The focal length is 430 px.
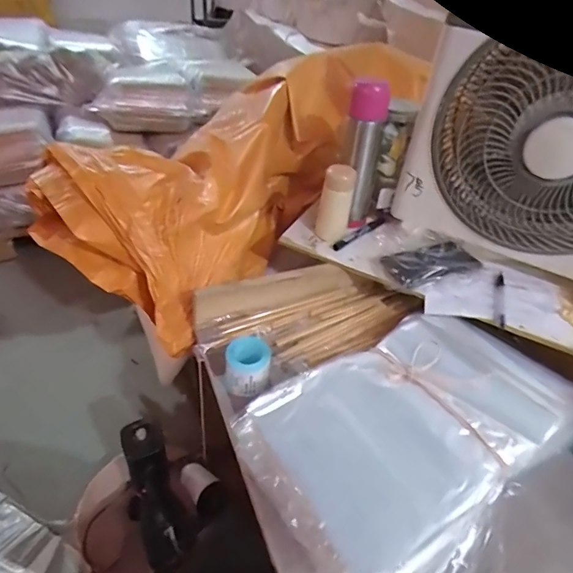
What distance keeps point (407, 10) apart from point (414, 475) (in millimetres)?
1183

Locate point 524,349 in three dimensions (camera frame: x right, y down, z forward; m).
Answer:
(0.337, 0.089, 0.609)

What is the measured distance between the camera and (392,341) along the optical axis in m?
0.58

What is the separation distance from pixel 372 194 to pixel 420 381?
365 mm

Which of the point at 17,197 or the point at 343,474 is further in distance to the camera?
the point at 17,197

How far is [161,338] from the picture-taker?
69.0 cm

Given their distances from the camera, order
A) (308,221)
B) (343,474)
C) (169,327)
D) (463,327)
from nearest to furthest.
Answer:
(343,474), (463,327), (169,327), (308,221)

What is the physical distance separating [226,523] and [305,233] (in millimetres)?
536

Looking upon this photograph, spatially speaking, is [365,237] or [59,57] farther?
[59,57]

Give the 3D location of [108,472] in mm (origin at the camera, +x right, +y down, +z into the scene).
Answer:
(-384, 401, 927)

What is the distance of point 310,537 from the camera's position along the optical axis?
1.360 feet

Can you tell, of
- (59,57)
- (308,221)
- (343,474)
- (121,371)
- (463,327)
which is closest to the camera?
(343,474)

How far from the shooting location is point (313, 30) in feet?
4.94

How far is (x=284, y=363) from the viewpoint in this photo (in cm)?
61.2

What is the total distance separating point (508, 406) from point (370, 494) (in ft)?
0.68

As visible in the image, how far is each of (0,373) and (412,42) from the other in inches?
60.09

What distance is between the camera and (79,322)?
129.2 centimetres

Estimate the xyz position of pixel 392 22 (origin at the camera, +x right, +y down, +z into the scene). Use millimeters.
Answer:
(295, -732, 1196)

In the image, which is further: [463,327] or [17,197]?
[17,197]

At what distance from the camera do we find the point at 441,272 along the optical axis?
26.27 inches

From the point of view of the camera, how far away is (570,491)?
511 millimetres

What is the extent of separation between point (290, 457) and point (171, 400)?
695 mm

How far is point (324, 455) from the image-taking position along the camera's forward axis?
465 mm
